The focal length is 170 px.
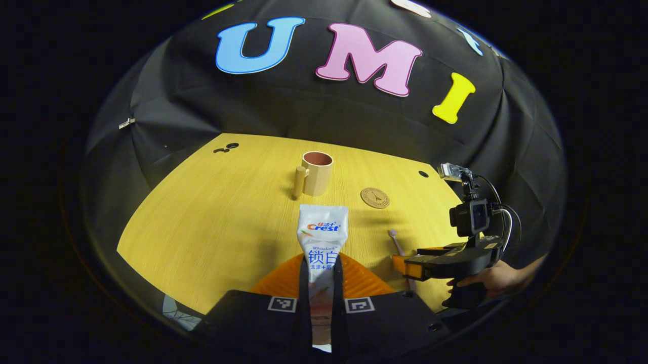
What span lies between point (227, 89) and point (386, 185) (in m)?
0.735

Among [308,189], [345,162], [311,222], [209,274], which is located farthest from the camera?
[345,162]

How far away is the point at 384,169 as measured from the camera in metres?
0.613

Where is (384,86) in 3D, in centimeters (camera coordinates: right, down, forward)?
(21.4, -39.9, 44.2)

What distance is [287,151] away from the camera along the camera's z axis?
59.2 centimetres

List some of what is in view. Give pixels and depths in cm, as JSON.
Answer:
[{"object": "toothpaste", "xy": [322, 237], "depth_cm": 13.1}, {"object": "cup", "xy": [316, 173], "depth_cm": 38.0}]

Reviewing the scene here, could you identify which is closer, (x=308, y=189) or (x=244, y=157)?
(x=308, y=189)

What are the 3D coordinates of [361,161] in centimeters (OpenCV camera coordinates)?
(14.9, -11.2, 62.7)

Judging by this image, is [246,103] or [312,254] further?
[246,103]

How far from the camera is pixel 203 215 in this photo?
0.291 meters

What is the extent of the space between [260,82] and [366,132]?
480mm

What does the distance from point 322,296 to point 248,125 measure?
727 millimetres

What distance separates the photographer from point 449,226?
1.333 ft

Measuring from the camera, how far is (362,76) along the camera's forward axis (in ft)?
1.372

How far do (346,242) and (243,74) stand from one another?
69.4 centimetres

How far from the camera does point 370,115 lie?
55.2 cm

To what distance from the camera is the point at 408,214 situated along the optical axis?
0.423 m

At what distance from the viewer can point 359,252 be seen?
306mm
